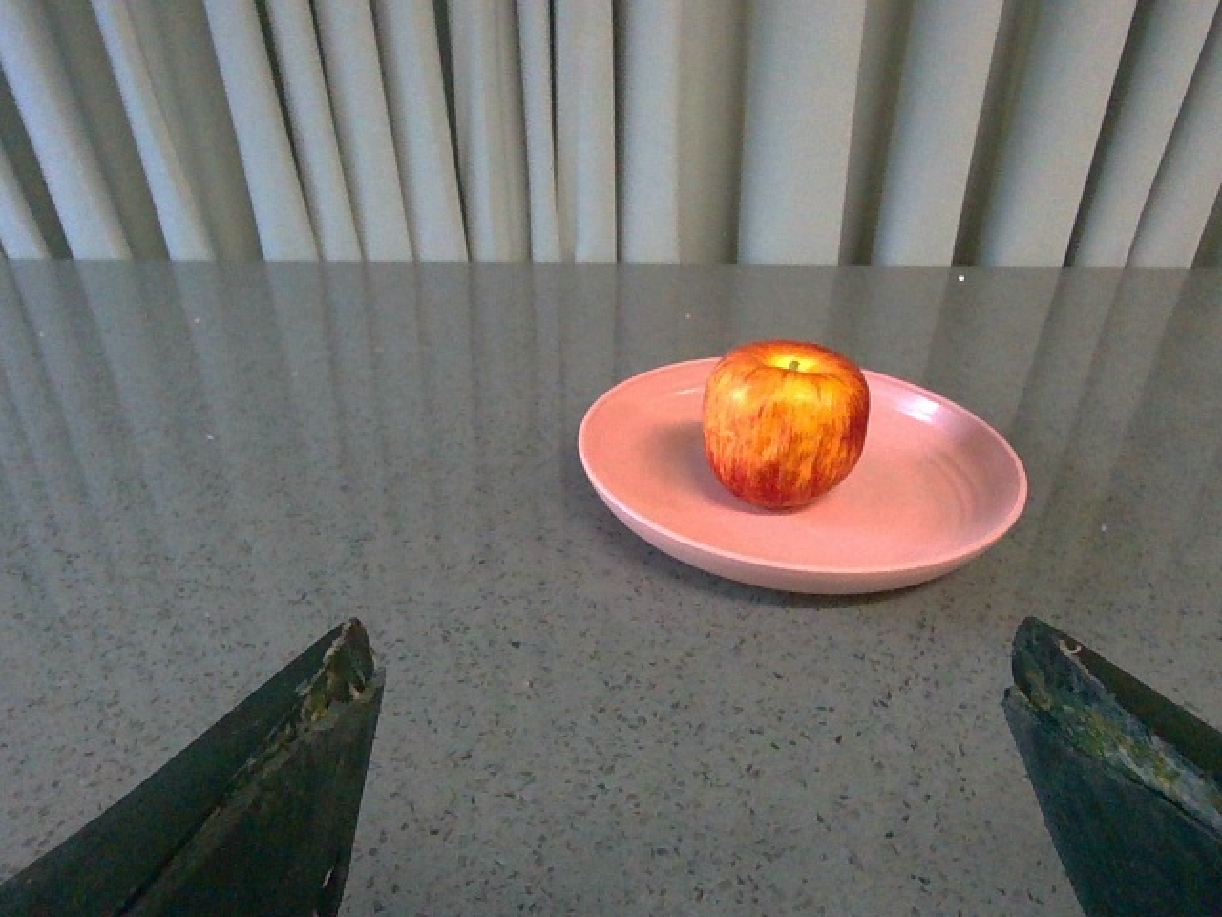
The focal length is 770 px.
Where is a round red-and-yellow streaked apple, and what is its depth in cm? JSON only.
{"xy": [787, 402], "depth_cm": 29.4}
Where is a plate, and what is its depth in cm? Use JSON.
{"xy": [936, 488], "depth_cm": 34.4}
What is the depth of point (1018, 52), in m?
0.64
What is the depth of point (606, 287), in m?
0.64
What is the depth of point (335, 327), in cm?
55.2
